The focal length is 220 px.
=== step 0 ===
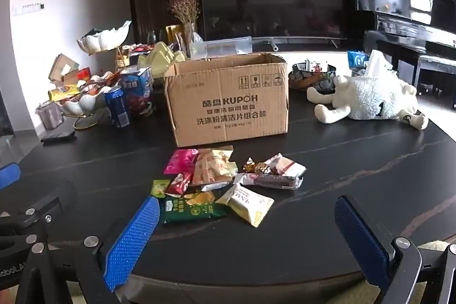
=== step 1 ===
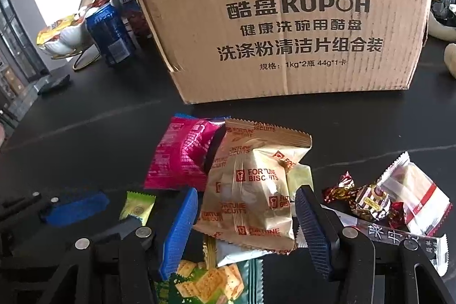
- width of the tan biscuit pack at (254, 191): 5.2 centimetres
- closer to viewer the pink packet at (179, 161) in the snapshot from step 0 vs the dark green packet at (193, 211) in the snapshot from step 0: the dark green packet
